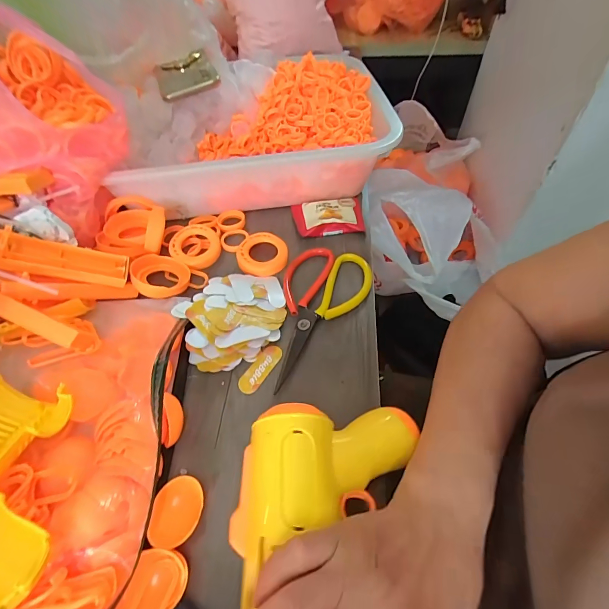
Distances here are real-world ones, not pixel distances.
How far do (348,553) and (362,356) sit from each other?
174 mm

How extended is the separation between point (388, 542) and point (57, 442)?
0.252 metres

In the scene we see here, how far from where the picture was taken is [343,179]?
420 mm

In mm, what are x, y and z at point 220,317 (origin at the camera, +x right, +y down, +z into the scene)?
(-79, 12, 325)

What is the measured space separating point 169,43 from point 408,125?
0.535 m

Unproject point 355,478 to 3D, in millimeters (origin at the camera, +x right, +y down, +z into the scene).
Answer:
(34, 118, 235)

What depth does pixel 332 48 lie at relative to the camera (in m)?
0.738

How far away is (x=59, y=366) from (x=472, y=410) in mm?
331

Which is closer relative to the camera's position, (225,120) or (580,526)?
(580,526)

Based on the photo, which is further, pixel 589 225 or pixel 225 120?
pixel 589 225

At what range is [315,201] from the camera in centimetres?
45.2

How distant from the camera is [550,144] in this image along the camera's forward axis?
0.928 m

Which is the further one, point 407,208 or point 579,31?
point 579,31

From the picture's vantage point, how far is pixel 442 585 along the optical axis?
169 mm

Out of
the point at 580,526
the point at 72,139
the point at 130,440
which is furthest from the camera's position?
the point at 72,139

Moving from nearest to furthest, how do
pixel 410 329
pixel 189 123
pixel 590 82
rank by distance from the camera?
1. pixel 189 123
2. pixel 410 329
3. pixel 590 82

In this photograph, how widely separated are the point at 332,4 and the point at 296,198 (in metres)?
0.722

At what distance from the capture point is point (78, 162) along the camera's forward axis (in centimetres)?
33.4

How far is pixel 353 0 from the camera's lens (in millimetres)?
829

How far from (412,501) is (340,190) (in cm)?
35.6

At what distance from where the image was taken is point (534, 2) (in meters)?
0.669

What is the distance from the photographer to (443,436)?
0.232m

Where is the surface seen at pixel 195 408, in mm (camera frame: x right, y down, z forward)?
(-94, 90, 301)
